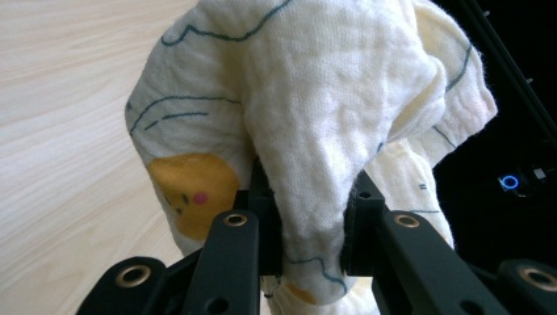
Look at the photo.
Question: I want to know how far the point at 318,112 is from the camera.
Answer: 72 millimetres.

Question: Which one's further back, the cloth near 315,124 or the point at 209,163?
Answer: The point at 209,163.

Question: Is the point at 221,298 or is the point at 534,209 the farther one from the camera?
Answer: The point at 534,209.

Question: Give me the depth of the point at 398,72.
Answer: 78 millimetres.

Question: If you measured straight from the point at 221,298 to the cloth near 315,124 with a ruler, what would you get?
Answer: 45 millimetres.

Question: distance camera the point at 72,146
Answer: 264 millimetres.

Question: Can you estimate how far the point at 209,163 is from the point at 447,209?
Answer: 1644 millimetres.

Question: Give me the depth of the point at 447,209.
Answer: 1448 millimetres.

